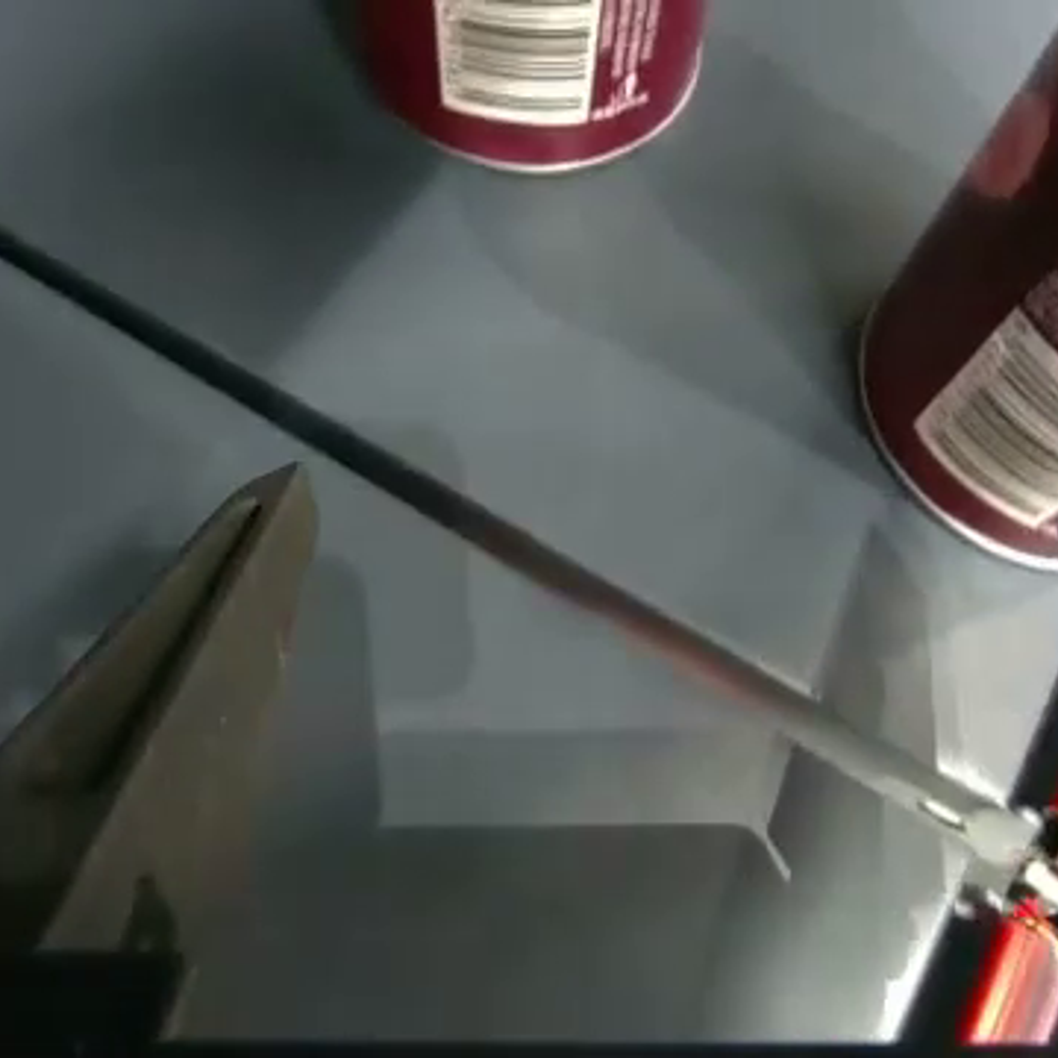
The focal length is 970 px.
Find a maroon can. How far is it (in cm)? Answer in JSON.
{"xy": [539, 83], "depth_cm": 16.3}
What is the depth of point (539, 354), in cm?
16.8
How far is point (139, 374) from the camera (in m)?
0.160
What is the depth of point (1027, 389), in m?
0.134
